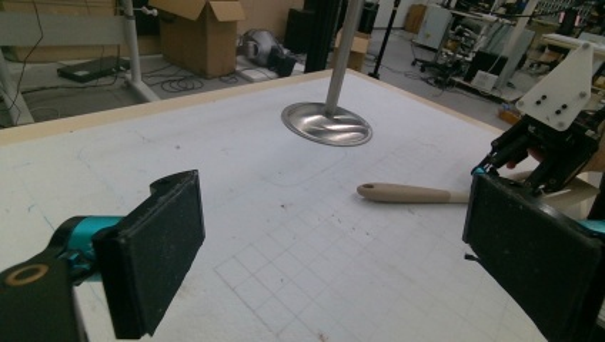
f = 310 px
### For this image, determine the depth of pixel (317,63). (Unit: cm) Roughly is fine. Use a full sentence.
Pixel (317,63) sits 182 centimeters from the camera.

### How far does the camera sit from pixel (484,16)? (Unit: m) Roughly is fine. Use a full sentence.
Pixel (484,16) is at a depth of 3.40 meters.

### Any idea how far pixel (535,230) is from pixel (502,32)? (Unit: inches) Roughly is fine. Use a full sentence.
The 3D distance between pixel (535,230) and pixel (502,32) comes to 168 inches.

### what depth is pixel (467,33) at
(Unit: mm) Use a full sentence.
From the viewpoint of this photo, pixel (467,33) is 3495 millimeters away.

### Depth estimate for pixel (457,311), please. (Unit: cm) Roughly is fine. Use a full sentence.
The z-distance from the camera to pixel (457,311) is 25 centimeters.

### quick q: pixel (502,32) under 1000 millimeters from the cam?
No.

